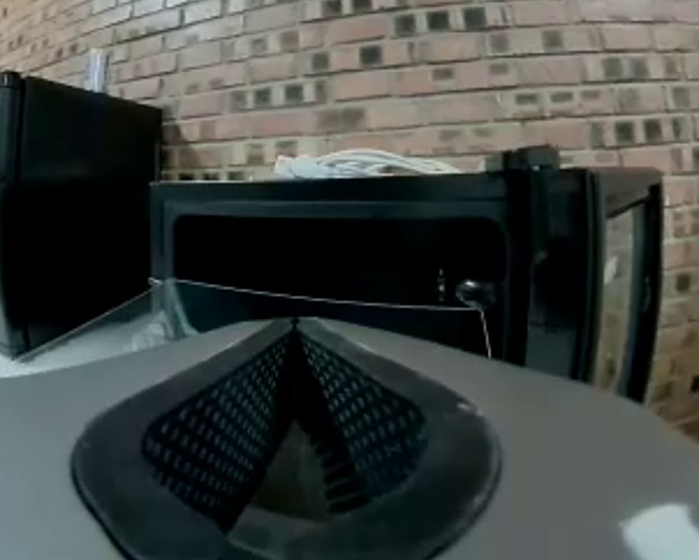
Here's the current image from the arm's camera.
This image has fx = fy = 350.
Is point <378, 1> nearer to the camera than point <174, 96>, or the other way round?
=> Point <378, 1>.
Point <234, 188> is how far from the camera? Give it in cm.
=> 30.5 cm.
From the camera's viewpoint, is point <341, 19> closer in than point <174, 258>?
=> Nope.
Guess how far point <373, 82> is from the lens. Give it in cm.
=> 60.2 cm.
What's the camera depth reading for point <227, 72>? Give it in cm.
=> 64.6 cm.
